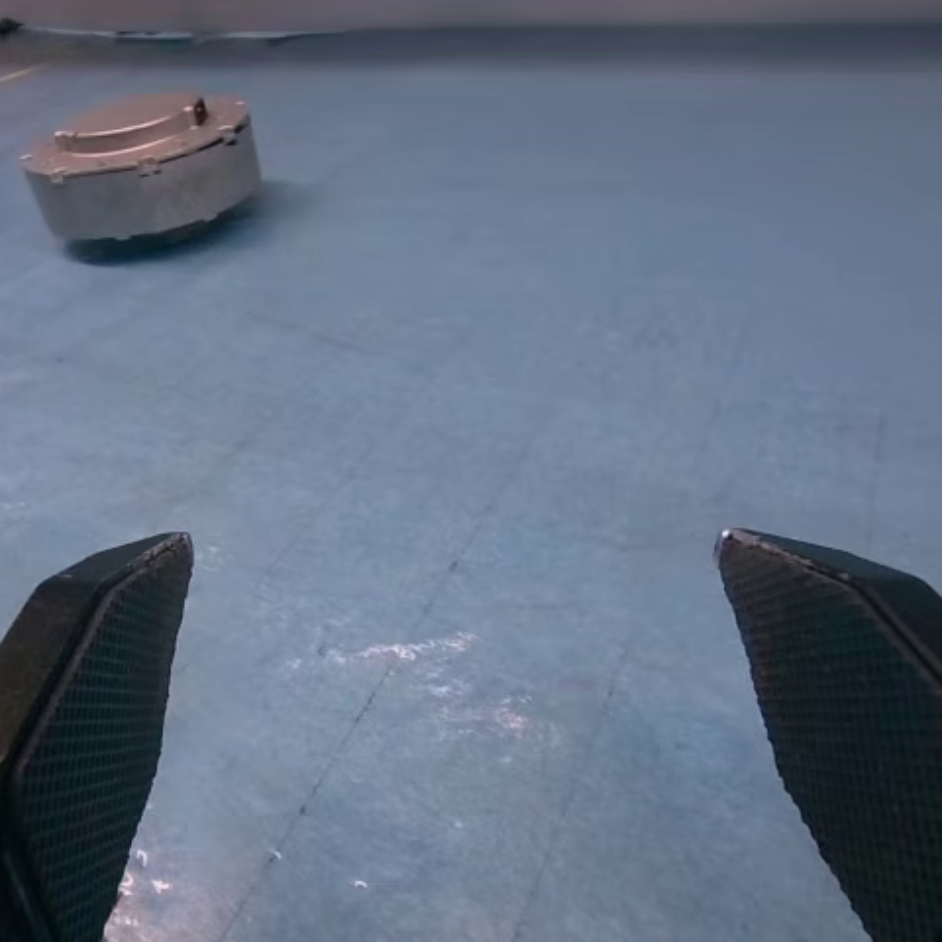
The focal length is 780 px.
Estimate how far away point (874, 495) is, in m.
0.182
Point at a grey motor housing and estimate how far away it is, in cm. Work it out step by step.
Position in the image: (148, 165)
Endpoints: (32, 187), (254, 145)
Size in the image = sqrt((254 - 32)^2 + (187 - 145)^2) = 226 px
Actual size ≈ 9.4 cm
Distance = focal length * actual size / size in the image = 780 * 9.4 / 226 = 32.4 cm
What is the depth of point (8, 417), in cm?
26.5
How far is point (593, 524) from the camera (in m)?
0.188
